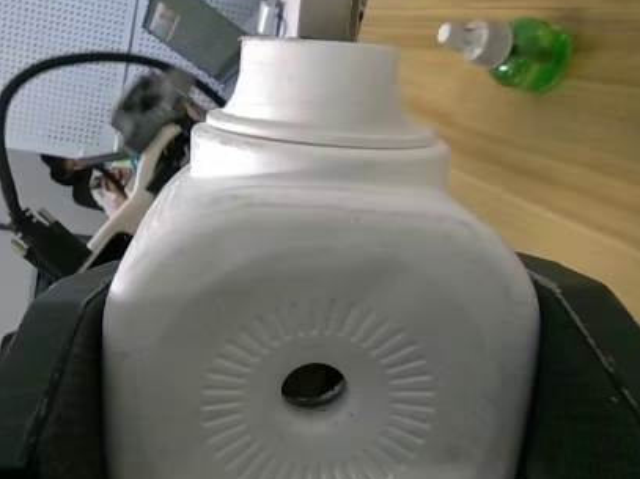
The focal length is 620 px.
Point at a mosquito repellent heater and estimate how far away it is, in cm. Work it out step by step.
Location: (316, 377)
Edges: (106, 310), (537, 310)
Apparent size = 537 - 106 = 431 px
Real size ≈ 5.3 cm
Depth = focal length × real size / apparent size = 620 × 5.3 / 431 = 7.6 cm
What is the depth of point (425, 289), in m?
0.072
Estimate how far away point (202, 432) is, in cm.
7.8
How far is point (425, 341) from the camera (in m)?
0.074
